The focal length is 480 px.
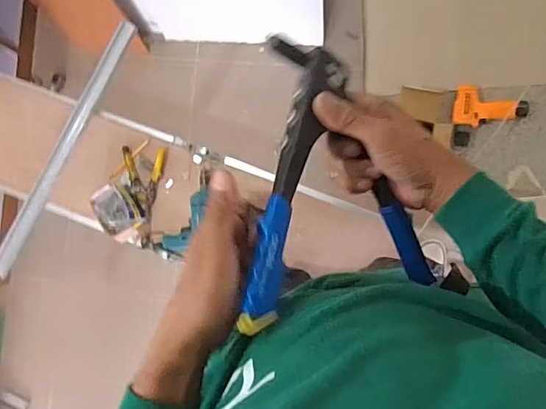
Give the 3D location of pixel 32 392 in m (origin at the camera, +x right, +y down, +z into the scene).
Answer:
(-1.162, 0.907, 2.321)

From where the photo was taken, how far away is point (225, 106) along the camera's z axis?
2.253 meters

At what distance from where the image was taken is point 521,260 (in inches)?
15.39

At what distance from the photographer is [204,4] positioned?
2056mm

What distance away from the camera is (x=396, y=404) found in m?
0.279

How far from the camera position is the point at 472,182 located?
42.0 centimetres

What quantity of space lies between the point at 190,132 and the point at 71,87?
0.570m

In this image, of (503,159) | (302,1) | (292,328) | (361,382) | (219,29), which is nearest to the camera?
(361,382)

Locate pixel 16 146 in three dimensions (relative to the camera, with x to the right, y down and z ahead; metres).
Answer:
(-0.795, -0.181, 1.492)

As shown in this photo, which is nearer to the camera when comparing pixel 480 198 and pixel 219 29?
pixel 480 198

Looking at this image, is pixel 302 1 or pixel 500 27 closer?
pixel 500 27

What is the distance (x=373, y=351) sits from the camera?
1.039 ft

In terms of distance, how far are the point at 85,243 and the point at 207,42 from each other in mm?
1070

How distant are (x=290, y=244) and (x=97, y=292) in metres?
1.179

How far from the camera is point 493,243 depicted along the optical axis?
1.331 ft

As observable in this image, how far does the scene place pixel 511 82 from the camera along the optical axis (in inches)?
56.13

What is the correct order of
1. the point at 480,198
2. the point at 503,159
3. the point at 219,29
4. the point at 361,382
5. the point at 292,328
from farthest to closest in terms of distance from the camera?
1. the point at 219,29
2. the point at 503,159
3. the point at 480,198
4. the point at 292,328
5. the point at 361,382

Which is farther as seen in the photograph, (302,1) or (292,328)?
(302,1)

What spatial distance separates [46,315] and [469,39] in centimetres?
209.7

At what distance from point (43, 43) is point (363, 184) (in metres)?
2.344

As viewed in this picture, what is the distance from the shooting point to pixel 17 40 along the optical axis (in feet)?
7.300

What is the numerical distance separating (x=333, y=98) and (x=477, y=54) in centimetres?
123.7

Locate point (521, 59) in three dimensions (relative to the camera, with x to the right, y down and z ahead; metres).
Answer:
(0.731, -0.426, 1.417)
